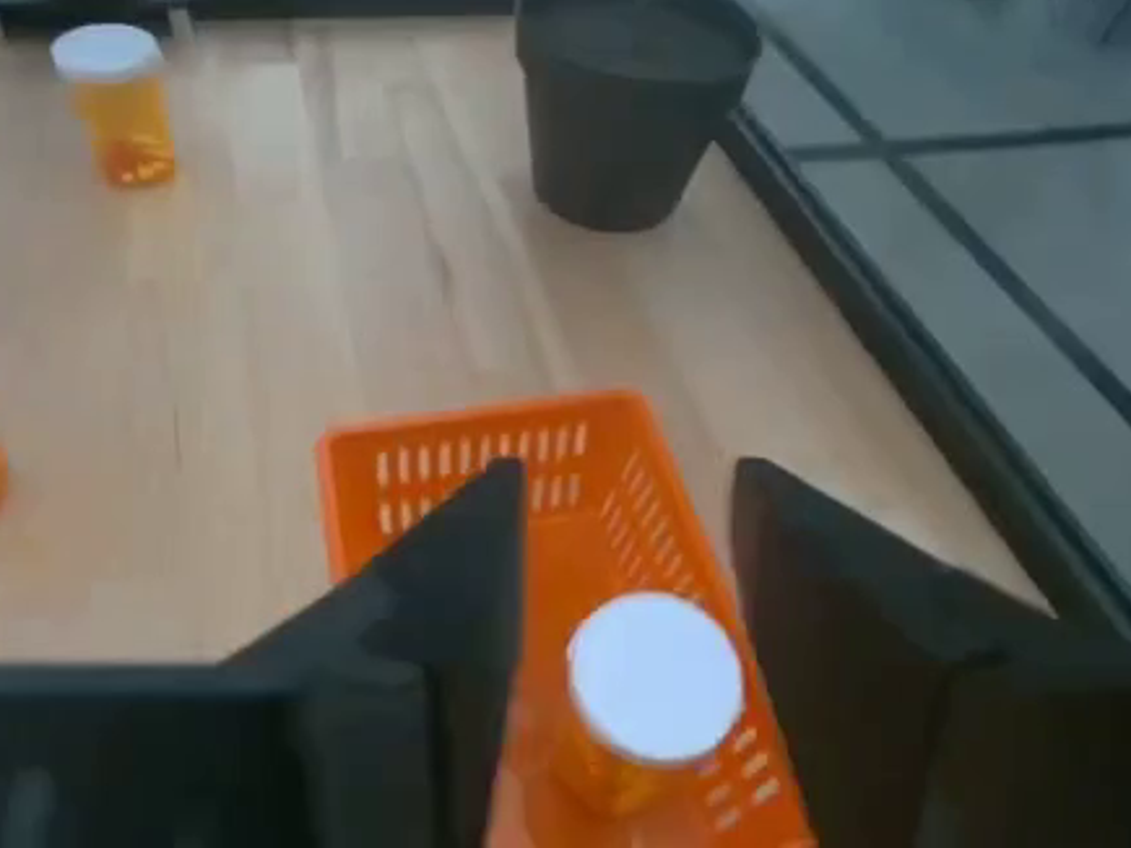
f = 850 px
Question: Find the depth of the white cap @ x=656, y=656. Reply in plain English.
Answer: The estimated depth of the white cap @ x=656, y=656 from the camera is 0.225 meters.

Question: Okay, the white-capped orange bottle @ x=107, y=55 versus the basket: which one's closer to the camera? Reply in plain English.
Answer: Between the white-capped orange bottle @ x=107, y=55 and the basket, the one that comes first in depth is the basket.

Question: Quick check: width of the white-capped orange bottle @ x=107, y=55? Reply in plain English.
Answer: Measured across, the white-capped orange bottle @ x=107, y=55 comes to 0.040 meters.

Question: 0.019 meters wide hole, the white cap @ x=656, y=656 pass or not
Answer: No

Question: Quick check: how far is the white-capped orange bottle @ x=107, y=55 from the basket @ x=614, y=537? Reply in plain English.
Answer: A straight line from the white-capped orange bottle @ x=107, y=55 to the basket @ x=614, y=537 would be 0.315 meters long.

